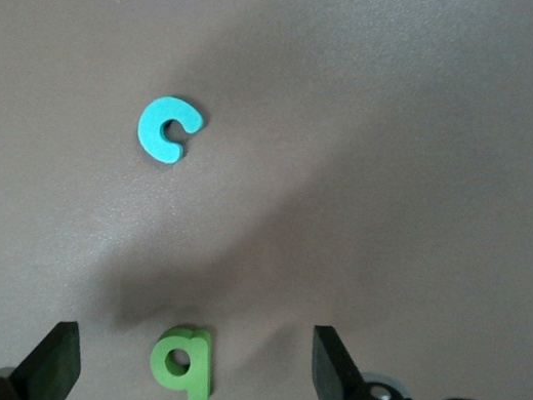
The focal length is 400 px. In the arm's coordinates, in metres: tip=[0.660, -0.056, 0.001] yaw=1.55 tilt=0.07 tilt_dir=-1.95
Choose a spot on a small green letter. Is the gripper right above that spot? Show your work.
Small green letter: at (194, 378)
Spot straight below the gripper: (196, 344)
Error right in the picture ≈ -0.002 m
Error up in the picture ≈ -0.014 m
Picture right, in the arm's axes = (cos(yaw), sin(yaw)) = (cos(1.55), sin(1.55)) = (0.021, 1.000)
Picture up, in the arm's axes = (-sin(yaw), cos(yaw)) = (-1.000, 0.021)
Move = error right · picture right + error up · picture up = -0.002 · (0.021, 1.000) + (-0.014) · (-1.000, 0.021) = (0.014, -0.002) m
Target = tip + move = (0.660, -0.056) + (0.014, -0.002) = (0.674, -0.058) m
Length of the move = √(0.014² + (-0.002)²) = 0.014 m
Lined up (within 0.02 m)? 0.014 < 0.02, so yes
